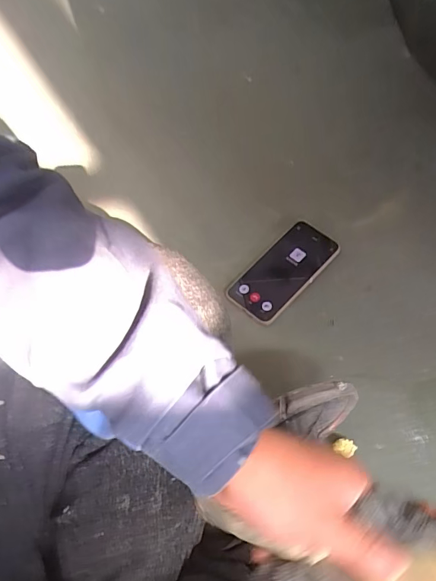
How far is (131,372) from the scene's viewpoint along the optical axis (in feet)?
0.745

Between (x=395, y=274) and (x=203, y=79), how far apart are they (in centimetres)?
58.5

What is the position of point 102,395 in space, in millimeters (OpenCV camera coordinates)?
(-61, 58, 231)

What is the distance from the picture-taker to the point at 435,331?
0.504 metres

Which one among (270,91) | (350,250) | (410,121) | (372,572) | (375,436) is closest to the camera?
(372,572)

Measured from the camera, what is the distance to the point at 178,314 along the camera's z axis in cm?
23.6

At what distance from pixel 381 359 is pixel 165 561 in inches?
13.12

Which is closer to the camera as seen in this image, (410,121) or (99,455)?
(99,455)

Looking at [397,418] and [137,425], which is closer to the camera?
[137,425]

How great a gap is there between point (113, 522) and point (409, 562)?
7.96 inches

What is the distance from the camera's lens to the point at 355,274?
1.832 ft

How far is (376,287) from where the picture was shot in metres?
0.544

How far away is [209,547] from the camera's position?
350 mm

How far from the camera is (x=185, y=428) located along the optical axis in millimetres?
218

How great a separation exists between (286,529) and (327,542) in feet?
0.085

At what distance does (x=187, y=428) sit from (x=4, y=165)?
0.576ft

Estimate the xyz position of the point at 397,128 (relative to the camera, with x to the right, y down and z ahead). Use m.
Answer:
(0.307, -0.268, 0.738)

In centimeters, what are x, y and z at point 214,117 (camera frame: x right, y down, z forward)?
(0.2, -34.8, 97.0)

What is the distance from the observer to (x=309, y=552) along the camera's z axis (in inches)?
8.43

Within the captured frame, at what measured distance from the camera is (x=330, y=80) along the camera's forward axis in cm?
94.3

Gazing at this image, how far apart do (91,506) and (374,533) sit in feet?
0.651

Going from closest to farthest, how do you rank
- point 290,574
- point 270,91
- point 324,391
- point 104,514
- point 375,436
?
point 290,574
point 104,514
point 324,391
point 375,436
point 270,91

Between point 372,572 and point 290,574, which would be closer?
point 372,572
